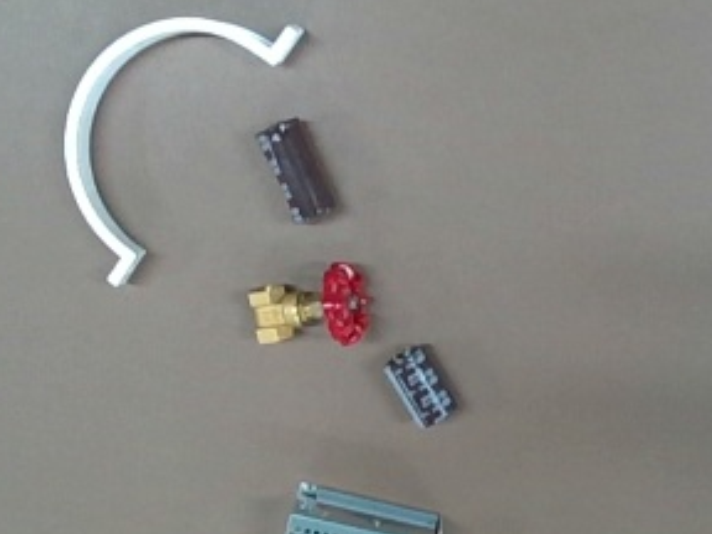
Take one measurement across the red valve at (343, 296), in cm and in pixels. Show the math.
Actual size ≈ 5.0 cm
Edge pixels: (340, 262), (349, 343)
Size in the image = sqrt((349 - 340)^2 + (343 - 262)^2) = 81 px
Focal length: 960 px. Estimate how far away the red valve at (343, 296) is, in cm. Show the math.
Depth = focal length * actual size / size in the image = 960 * 5.0 / 81 = 59.3 cm
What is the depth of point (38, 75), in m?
0.611
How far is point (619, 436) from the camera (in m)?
0.636
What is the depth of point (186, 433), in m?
0.646
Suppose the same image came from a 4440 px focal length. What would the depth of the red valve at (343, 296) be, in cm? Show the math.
Depth = focal length * actual size / size in the image = 4440 * 5.0 / 81 = 274.1 cm
